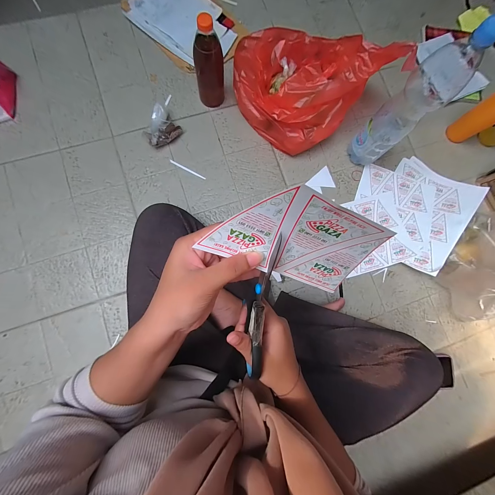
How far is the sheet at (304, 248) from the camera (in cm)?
17.6
